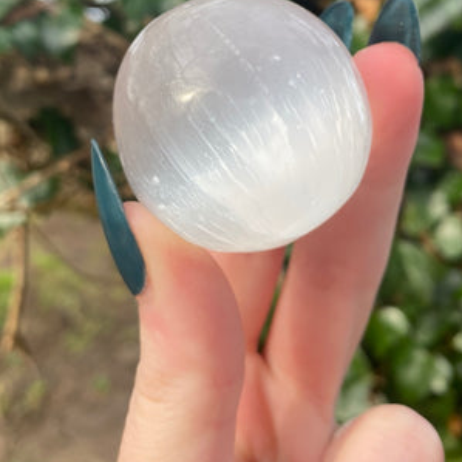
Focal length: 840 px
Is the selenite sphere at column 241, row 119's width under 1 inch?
Nope.
